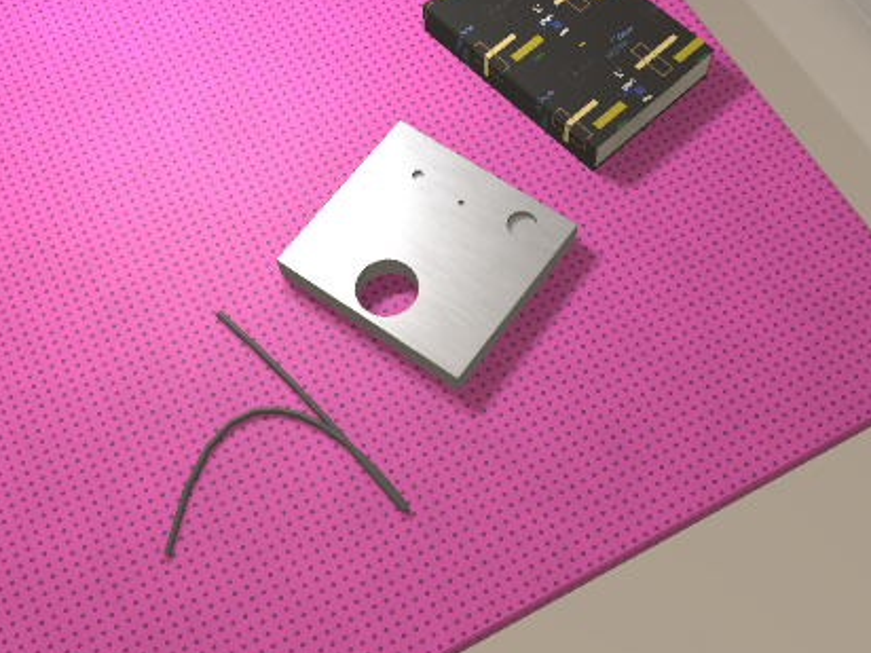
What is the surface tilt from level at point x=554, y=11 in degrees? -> 0 degrees
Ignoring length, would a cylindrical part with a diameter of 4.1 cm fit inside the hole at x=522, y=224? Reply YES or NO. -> NO
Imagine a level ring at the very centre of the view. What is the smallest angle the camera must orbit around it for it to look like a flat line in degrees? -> 64 degrees
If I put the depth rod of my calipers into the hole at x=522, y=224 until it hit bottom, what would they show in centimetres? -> 0.6 cm
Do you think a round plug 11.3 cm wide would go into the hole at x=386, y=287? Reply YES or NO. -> NO
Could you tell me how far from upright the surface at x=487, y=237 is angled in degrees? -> 90 degrees
